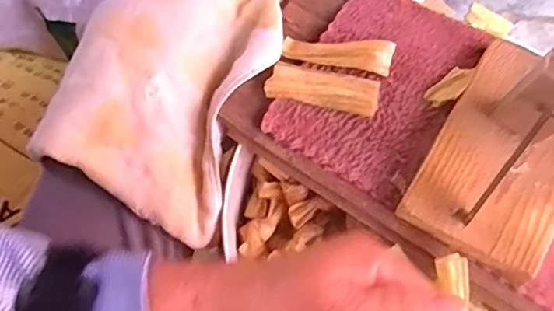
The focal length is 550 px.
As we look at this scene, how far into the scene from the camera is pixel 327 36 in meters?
0.404

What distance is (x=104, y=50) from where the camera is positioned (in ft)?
1.216

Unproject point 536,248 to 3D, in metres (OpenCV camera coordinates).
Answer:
(0.159, 0.057, 0.336)

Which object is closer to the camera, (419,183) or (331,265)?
(331,265)

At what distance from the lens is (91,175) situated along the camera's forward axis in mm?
354

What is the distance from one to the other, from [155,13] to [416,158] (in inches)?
8.07

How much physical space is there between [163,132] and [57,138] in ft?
0.219

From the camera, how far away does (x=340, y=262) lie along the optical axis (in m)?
0.240

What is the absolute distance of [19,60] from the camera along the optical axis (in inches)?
27.34

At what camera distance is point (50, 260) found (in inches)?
9.73

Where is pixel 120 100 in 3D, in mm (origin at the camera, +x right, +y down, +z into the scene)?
(-102, -36, 359)

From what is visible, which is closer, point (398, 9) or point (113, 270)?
point (113, 270)

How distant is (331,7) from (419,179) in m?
0.154

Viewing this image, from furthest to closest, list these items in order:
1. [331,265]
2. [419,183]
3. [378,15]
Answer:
[378,15], [419,183], [331,265]

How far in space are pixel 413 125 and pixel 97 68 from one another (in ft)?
0.718

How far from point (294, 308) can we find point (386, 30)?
252mm

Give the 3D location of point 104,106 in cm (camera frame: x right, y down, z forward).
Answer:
(-11.2, -3.2, 35.6)

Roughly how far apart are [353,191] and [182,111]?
0.130 metres

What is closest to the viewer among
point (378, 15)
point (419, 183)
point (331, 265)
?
point (331, 265)

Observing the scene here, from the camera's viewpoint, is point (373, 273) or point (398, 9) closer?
point (373, 273)

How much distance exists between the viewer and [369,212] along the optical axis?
1.223 ft

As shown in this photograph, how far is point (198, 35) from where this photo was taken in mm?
384

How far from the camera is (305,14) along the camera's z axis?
422 millimetres
